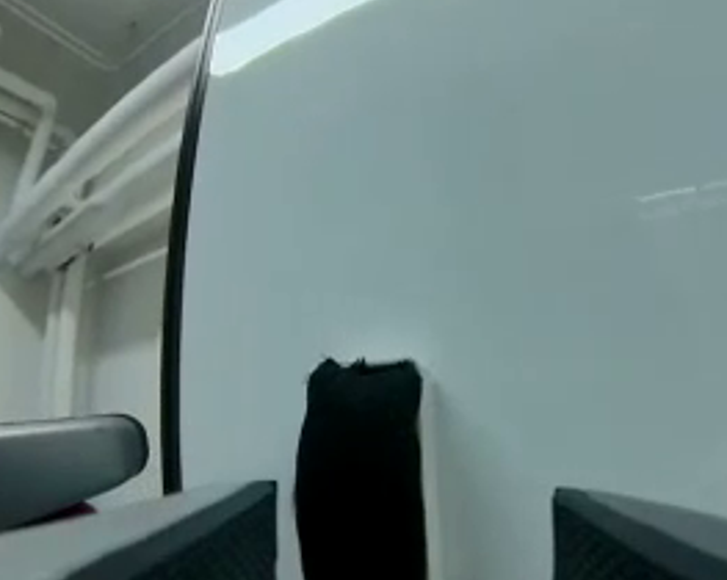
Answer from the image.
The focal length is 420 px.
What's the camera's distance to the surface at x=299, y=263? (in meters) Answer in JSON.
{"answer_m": 0.247}
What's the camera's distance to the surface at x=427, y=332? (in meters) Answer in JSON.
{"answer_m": 0.196}
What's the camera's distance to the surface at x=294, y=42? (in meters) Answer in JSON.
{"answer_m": 0.302}
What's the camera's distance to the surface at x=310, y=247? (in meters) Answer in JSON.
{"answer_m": 0.244}
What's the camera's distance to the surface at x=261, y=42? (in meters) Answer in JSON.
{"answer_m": 0.326}
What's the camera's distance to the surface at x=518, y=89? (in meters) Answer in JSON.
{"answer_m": 0.196}
